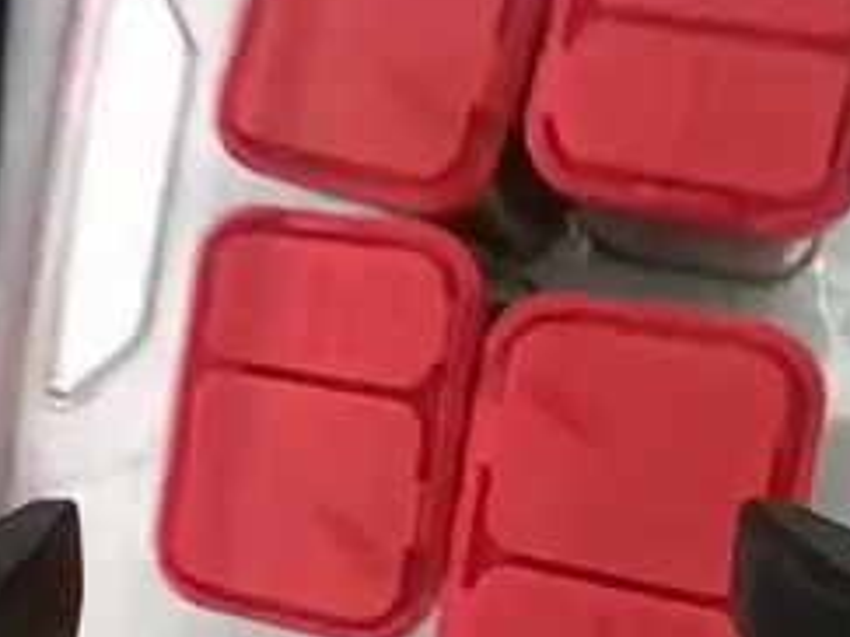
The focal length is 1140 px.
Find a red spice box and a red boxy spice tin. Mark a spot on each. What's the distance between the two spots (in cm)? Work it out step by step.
Red spice box: pixel (645, 418), depth ~ 15.9 cm
Red boxy spice tin: pixel (334, 299), depth ~ 17.5 cm
Gap across the image ~ 4.7 cm
Depth gap = 17.5 - 15.9 = 1.6 cm
Total distance = sqrt(gap across the image**2 + depth gap**2) = sqrt(4.7**2 + 1.6**2) = 5.0 cm
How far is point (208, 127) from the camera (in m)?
0.28
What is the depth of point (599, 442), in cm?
16.1
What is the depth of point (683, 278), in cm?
23.9
